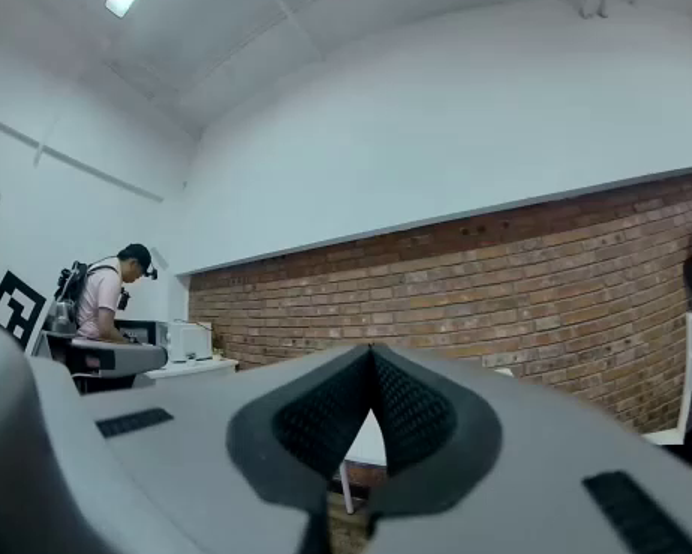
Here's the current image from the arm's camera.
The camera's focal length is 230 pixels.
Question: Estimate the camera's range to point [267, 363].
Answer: 139.3 cm

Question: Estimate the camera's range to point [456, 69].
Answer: 84.0 cm

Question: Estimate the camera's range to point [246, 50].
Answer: 128.3 cm

